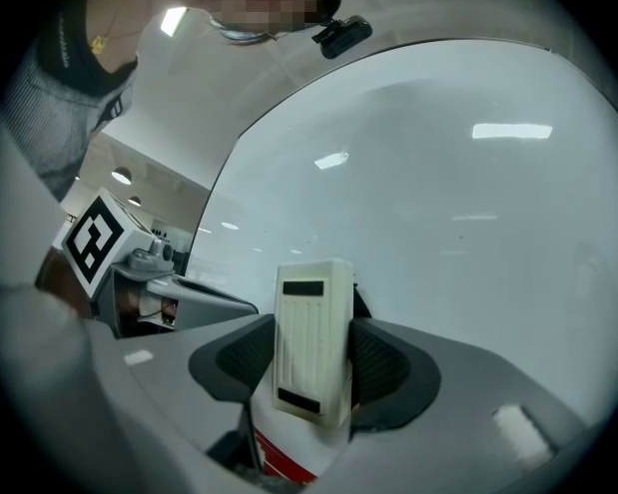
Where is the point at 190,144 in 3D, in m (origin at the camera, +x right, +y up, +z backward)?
(-2.004, 1.700, -1.820)

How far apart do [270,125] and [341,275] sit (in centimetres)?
52.5

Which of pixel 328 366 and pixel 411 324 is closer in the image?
pixel 328 366

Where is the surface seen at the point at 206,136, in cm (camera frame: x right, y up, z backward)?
(-181.6, 192.1, -195.7)

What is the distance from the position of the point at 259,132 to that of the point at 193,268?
0.56 meters

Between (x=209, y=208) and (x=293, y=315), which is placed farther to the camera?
(x=209, y=208)

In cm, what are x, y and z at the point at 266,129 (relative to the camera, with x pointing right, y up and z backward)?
(-14.1, 37.9, -39.9)

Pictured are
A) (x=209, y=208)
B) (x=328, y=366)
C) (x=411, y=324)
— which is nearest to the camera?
(x=328, y=366)

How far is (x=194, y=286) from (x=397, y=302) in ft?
0.71

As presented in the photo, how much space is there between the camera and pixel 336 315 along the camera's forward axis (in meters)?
0.08

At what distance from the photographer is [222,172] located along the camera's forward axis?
22.85 inches

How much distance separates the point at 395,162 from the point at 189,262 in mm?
765

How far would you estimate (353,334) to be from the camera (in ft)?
0.27

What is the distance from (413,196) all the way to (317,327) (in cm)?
14.2

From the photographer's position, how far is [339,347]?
7.6 cm

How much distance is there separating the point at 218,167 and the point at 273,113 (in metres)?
2.65

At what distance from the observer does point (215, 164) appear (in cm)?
226.9

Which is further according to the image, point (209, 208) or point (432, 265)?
point (209, 208)

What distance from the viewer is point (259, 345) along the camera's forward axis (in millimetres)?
81

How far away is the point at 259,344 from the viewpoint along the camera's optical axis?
0.08 metres

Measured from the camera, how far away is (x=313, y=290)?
90mm

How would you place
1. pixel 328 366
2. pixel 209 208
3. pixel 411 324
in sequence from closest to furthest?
pixel 328 366 < pixel 411 324 < pixel 209 208

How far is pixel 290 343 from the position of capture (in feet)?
0.29
